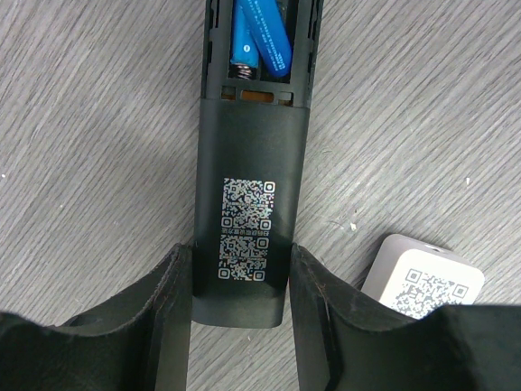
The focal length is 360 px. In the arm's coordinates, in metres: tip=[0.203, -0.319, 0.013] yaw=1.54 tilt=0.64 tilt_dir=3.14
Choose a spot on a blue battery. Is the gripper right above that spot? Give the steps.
Blue battery: pixel (259, 5)
Where the gripper would land: (243, 253)
Error right in the picture ≈ 0.005 m
Error up in the picture ≈ 0.088 m
Picture right, in the arm's axes = (cos(yaw), sin(yaw)) = (cos(1.54), sin(1.54)) = (0.031, 1.000)
Picture up, in the arm's axes = (-sin(yaw), cos(yaw)) = (-1.000, 0.031)
Move = error right × picture right + error up × picture up = 0.005 × (0.031, 1.000) + 0.088 × (-1.000, 0.031) = (-0.088, 0.008) m
New position = tip + move = (0.203, -0.319) + (-0.088, 0.008) = (0.115, -0.311) m
Length of the move = √((-0.088)² + 0.008²) = 0.088 m
Lined up (within 0.02 m)? 0.088 ≥ 0.02, so no
